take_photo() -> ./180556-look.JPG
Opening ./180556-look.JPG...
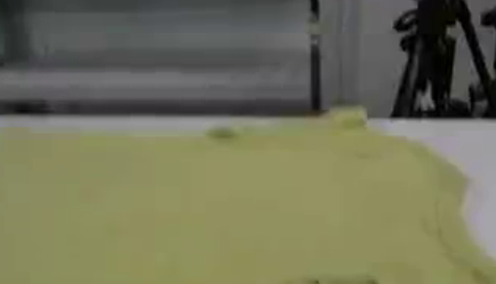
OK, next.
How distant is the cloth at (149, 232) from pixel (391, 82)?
~1.26 m

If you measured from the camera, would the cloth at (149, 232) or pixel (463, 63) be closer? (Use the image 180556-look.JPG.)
the cloth at (149, 232)

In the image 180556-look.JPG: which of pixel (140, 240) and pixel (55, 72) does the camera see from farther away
pixel (55, 72)

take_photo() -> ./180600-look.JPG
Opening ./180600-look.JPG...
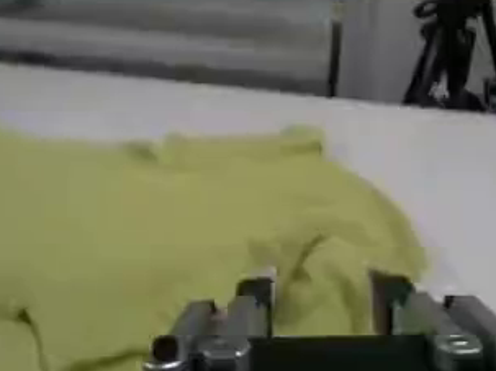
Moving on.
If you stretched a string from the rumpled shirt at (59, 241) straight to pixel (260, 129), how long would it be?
~0.25 m

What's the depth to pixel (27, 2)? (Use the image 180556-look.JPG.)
~1.62 m

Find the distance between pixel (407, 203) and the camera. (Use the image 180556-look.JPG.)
~0.41 m

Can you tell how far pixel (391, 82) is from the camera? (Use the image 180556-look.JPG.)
~1.53 m

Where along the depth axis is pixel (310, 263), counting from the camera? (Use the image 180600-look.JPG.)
~0.34 m

